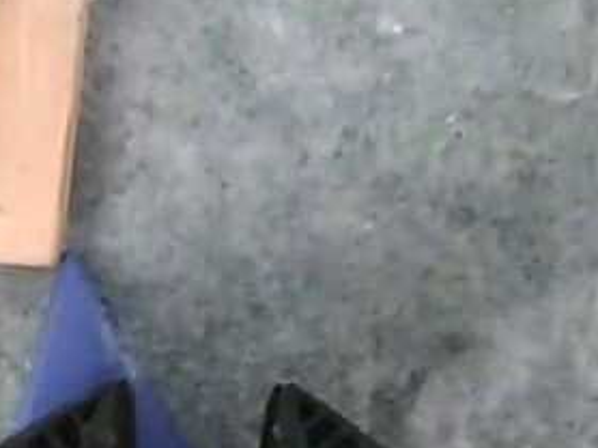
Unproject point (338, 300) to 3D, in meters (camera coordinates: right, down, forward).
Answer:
(0.006, 0.011, 0.139)

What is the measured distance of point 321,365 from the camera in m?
0.14

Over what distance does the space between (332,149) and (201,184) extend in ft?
0.06

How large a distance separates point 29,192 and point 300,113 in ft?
0.13

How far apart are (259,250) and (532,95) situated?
44 millimetres

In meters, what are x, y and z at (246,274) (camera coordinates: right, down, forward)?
(-0.007, 0.007, 0.137)

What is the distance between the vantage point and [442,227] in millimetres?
141

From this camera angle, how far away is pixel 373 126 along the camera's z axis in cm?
14.0

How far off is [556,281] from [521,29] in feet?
0.12

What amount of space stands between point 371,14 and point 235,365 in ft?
0.17

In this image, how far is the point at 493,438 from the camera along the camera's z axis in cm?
14.3

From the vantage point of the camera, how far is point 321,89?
0.454ft

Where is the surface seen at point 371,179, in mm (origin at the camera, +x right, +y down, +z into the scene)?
(10, -6, 140)

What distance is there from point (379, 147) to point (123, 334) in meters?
0.04

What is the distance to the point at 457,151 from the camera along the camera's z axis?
0.465 feet

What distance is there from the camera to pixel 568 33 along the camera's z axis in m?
0.14

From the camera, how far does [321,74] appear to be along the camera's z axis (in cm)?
13.8

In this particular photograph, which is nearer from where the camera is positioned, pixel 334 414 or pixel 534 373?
pixel 334 414

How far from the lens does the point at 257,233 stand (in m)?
0.14

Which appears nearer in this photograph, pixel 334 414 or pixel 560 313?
pixel 334 414
